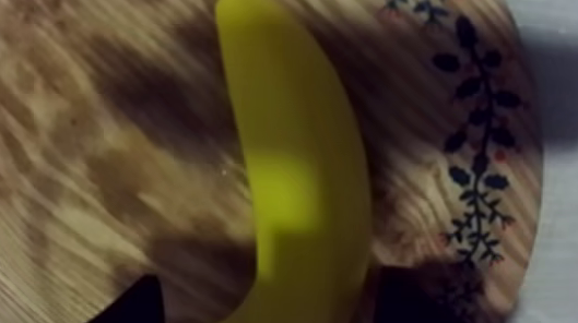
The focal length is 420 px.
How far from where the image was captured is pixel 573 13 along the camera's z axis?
0.109m

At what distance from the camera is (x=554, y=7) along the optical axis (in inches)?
4.33

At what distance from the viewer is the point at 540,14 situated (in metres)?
0.112

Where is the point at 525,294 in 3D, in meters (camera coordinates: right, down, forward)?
(0.100, 0.055, 0.151)

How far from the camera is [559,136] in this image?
0.126m

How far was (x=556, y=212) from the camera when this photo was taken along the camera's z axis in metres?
0.135

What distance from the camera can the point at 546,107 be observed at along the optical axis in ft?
0.405

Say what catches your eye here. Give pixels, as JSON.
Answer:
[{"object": "board", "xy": [36, 151]}, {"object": "banana", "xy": [292, 172]}]

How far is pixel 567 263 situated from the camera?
141mm

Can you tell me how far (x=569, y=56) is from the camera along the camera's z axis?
0.377 ft
